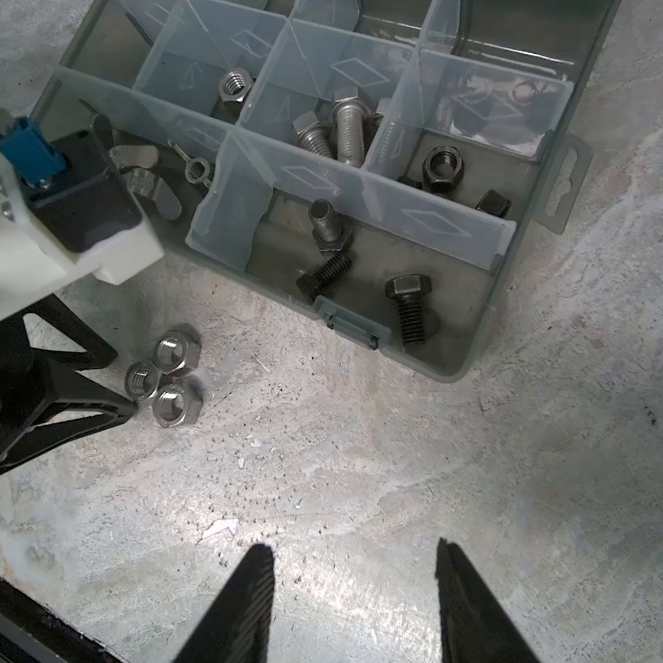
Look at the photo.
> Scanning the photo from left to right, which object comes up first: the black screw at (313, 280) or the silver nut at (176, 352)?
the silver nut
> Is less or more of the silver nut at (176, 352) found on the photo's left half than on its right half?
more
